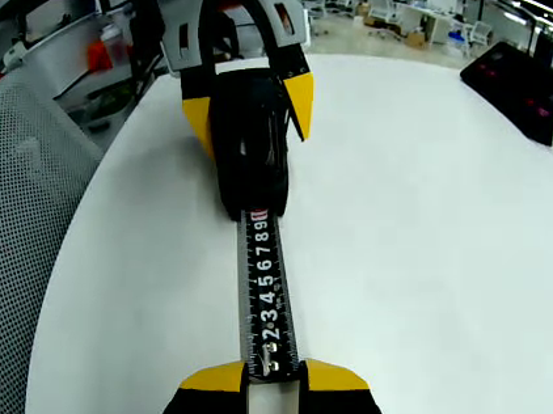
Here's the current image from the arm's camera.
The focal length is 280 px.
Question: From this photo, how wide is the tape measure? Use a full sentence.
Answer: In reality, the tape measure is 2.4 cm wide.

Question: What depth would a depth sensor at the camera report for the tape measure? Use a full sentence.
Answer: The tape measure sits 12.2 cm from the camera.

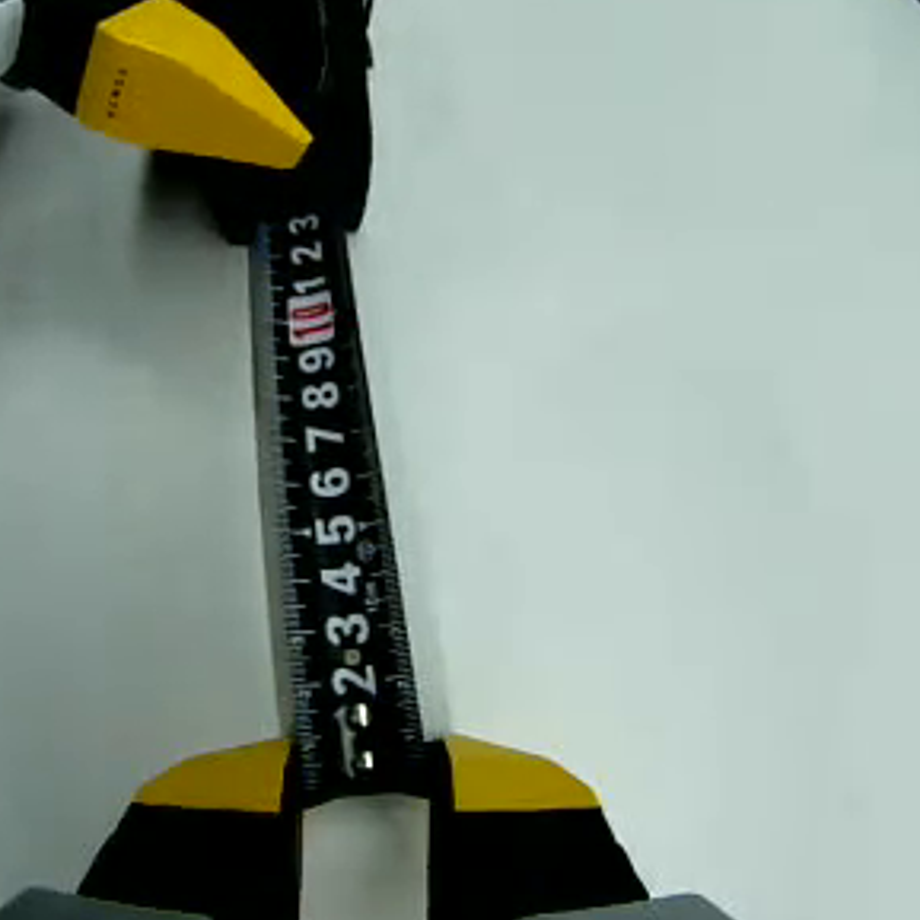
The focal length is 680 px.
Question: What depth would a depth sensor at the camera report for the tape measure? Use a full sentence.
Answer: The tape measure sits 10.6 cm from the camera.

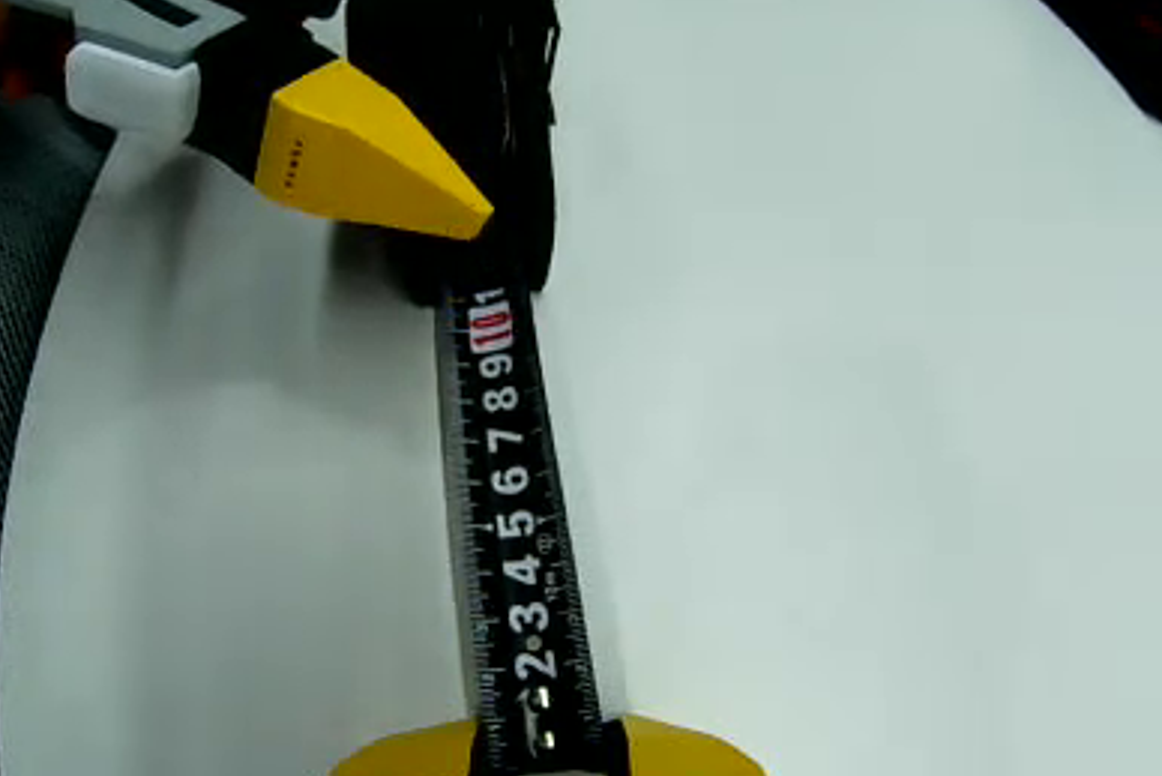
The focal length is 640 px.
Question: What depth would a depth sensor at the camera report for the tape measure? Use a full sentence.
Answer: The tape measure sits 11.5 cm from the camera.

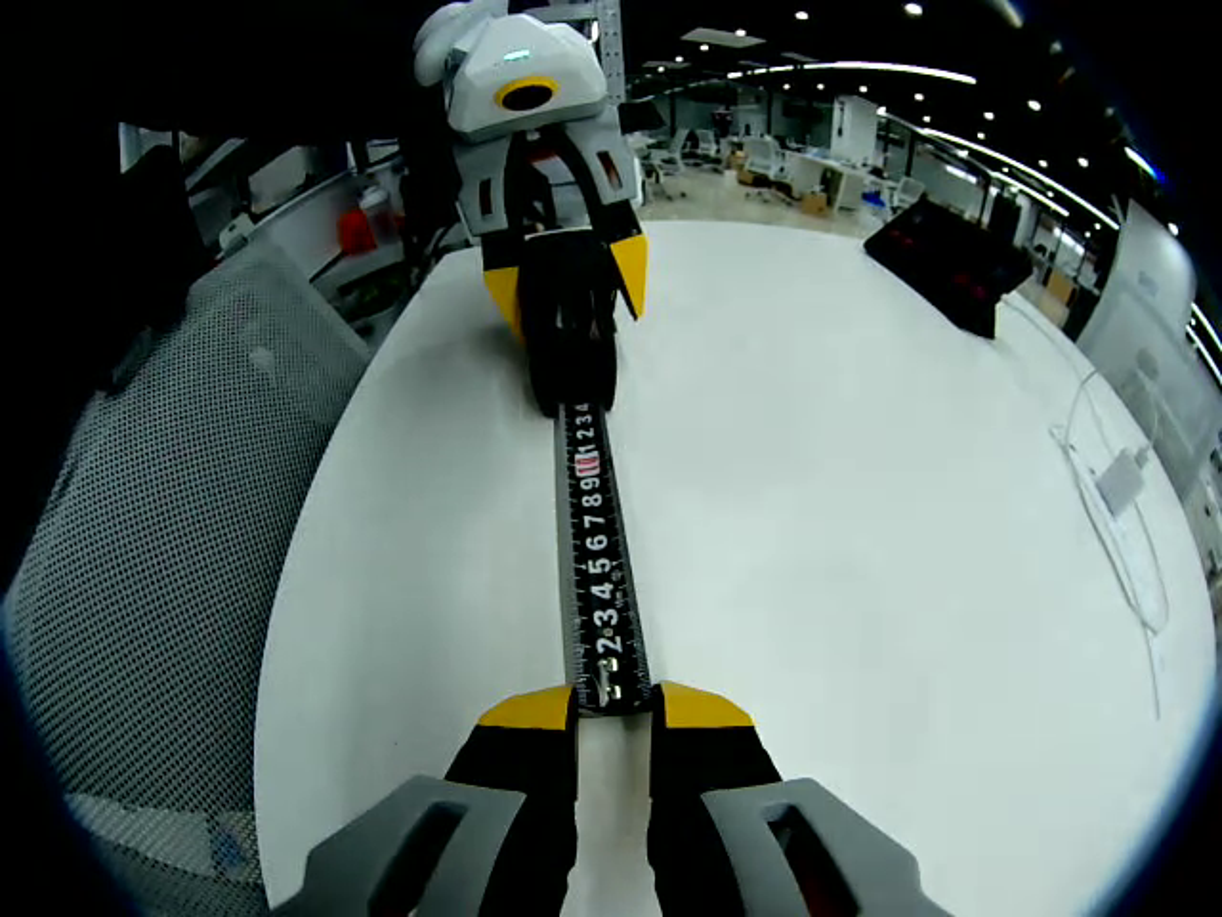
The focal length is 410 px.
Question: What depth would a depth sensor at the camera report for the tape measure? Use a full sentence.
Answer: The tape measure sits 11.9 cm from the camera.

